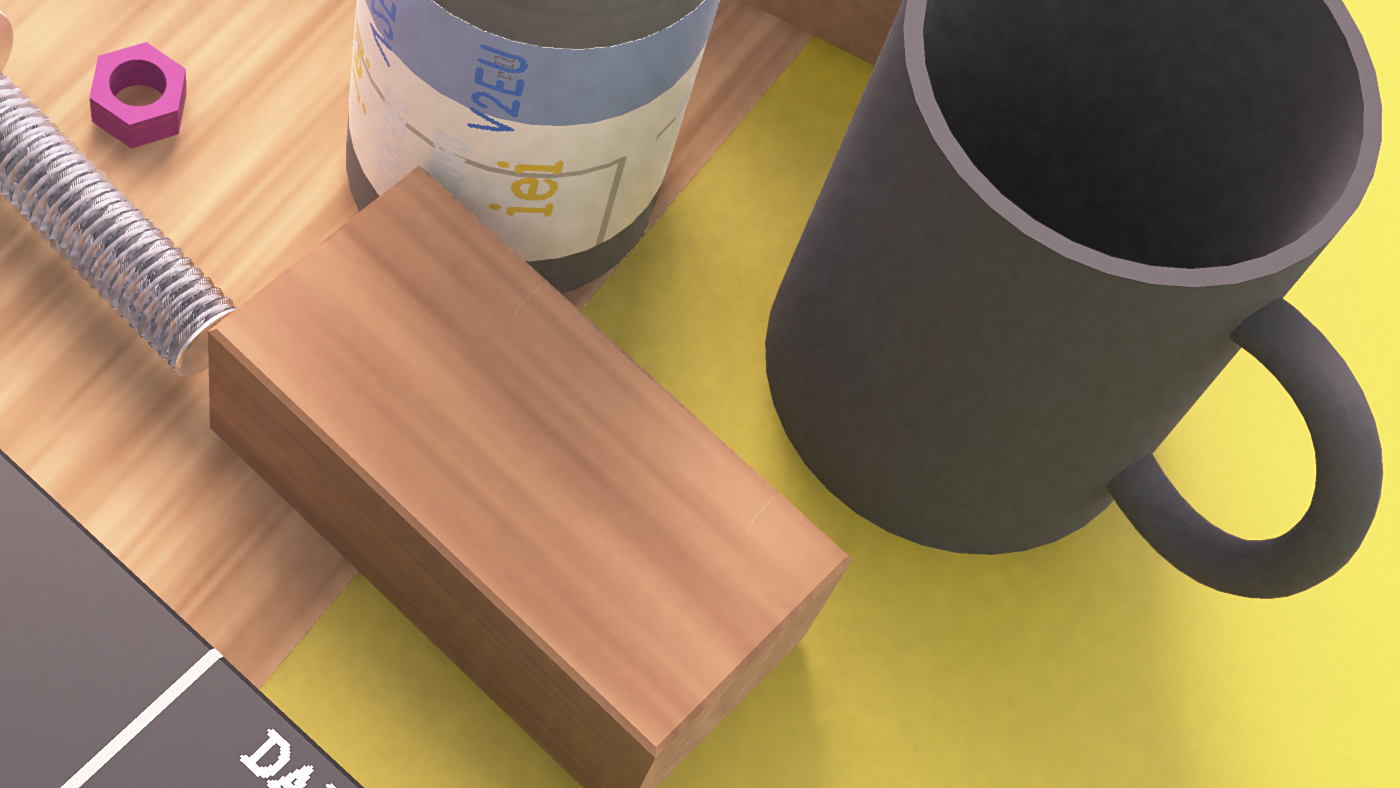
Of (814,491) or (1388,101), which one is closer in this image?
(814,491)

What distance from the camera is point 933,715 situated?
1.330 ft

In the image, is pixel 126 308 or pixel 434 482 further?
pixel 126 308

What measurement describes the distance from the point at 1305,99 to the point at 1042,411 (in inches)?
2.61

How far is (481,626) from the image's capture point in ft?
1.215

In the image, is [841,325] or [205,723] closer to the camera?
[205,723]

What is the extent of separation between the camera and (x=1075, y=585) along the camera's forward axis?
16.61 inches

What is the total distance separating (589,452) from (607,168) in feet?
0.170

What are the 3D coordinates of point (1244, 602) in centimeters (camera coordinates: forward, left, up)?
(42.7, -10.1, -3.9)

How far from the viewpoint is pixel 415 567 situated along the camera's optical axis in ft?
1.229

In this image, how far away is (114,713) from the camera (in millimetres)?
297

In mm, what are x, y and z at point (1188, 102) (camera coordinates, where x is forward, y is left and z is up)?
(400, -85, 51)

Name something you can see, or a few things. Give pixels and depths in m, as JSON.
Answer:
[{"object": "nut", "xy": [132, 73], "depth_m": 0.429}, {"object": "mug", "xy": [1050, 340], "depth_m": 0.350}]

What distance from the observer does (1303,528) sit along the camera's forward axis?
36.5 centimetres

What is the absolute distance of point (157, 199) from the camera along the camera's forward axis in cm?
42.3

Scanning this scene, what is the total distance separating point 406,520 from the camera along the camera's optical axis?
363 millimetres

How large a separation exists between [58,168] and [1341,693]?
249 mm

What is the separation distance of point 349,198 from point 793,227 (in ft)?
0.280
